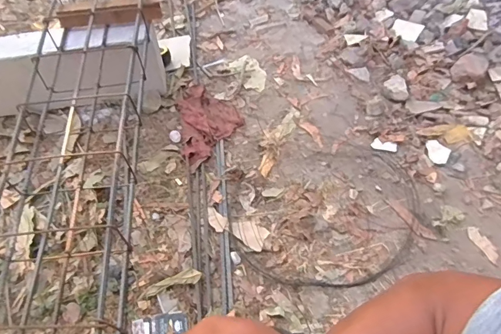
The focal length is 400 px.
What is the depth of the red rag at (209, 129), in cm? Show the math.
Edges: (183, 156), (233, 105)
Actual size: about 20.2 cm
Size in the image = sqrt((233 - 183)^2 + (156 - 105)^2) = 71 px
Depth = focal length * actual size / size in the image = 400 * 20.2 / 71 = 113.8 cm
